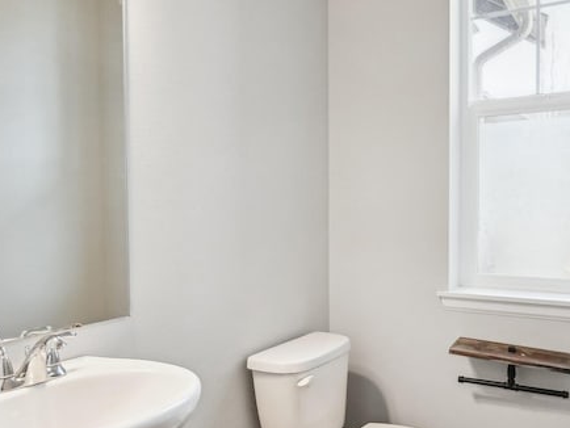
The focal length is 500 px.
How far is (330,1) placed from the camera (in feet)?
7.39

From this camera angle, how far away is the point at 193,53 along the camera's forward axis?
160cm

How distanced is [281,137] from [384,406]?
122cm

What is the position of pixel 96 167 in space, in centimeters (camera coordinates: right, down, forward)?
(-48, -12, 136)

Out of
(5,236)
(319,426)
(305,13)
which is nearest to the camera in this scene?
(5,236)

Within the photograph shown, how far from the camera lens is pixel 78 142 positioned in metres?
1.32

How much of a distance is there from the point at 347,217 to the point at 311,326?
1.63 feet

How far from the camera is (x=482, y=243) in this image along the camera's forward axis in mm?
2000

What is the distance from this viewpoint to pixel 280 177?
1948 millimetres

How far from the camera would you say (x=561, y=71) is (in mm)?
1835

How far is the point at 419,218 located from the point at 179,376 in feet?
4.06

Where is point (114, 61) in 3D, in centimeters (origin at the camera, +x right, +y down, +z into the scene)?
(-45, -40, 139)

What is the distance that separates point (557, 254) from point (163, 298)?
143 cm

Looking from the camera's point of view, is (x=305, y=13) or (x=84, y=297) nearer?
(x=84, y=297)

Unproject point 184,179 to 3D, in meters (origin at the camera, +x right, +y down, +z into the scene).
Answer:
(-0.30, -0.10, 1.56)

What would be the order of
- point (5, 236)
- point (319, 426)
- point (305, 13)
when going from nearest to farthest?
point (5, 236) < point (319, 426) < point (305, 13)

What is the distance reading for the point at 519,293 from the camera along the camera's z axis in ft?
6.10

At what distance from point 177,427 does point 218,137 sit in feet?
3.15

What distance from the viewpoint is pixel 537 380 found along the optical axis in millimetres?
1758

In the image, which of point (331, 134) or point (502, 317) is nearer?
point (502, 317)

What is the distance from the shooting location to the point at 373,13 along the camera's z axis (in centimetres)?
214

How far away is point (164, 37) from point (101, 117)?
1.06 ft

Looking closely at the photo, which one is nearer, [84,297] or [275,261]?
[84,297]
